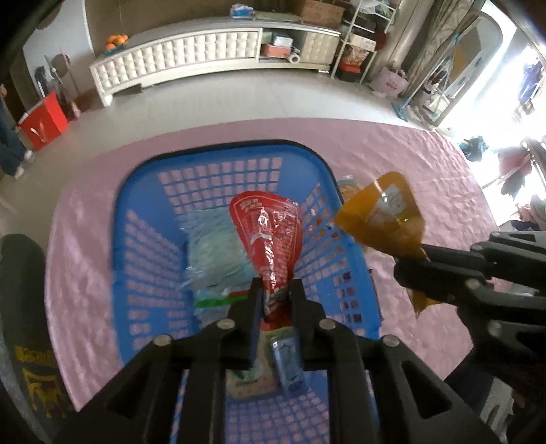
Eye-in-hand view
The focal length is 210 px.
<question>Tell me: point column 442, row 289 or the blue plastic basket at pixel column 143, row 212, which is nearer the camera?</question>
<answer>Measured from the camera, the closer of point column 442, row 289 and the blue plastic basket at pixel column 143, row 212 is point column 442, row 289.</answer>
<question>What's the depth to the red shiny snack bag at pixel column 267, row 228 in millimeters?</question>
<answer>The camera depth at the red shiny snack bag at pixel column 267, row 228 is 119 millimeters.</answer>
<question>Estimate depth: point column 360, row 126. (Unit: millimeters)</question>
<answer>The depth of point column 360, row 126 is 397 millimeters.</answer>
<question>Between point column 225, row 233 and point column 399, row 225, what's closest to the camera?</question>
<answer>Comparing how far point column 225, row 233 and point column 399, row 225 are from the camera, the nearer is point column 399, row 225.</answer>
<question>how far away is point column 324, row 78 from the camera in this shot
(Unit: millimeters)</question>
<answer>The depth of point column 324, row 78 is 1285 millimeters.</answer>
<question>Point column 240, row 223 vs point column 107, row 230: is the first one nearer the camera? (Y/N)</question>
<answer>Y</answer>
